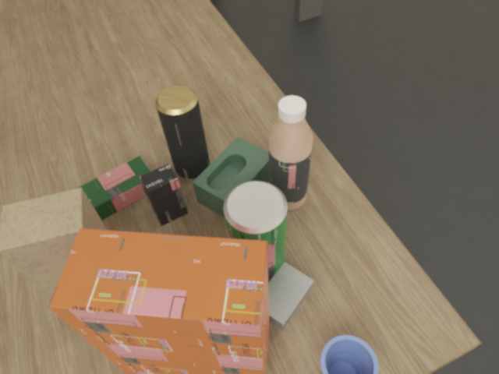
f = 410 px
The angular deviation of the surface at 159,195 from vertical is 0 degrees.
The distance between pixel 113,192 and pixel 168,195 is 9cm.
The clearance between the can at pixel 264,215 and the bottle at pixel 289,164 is 5cm.
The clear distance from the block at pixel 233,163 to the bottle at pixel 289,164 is 1cm.
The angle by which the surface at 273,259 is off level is 90 degrees.
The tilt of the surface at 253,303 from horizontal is 0 degrees.
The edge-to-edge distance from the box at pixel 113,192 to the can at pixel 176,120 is 3cm.
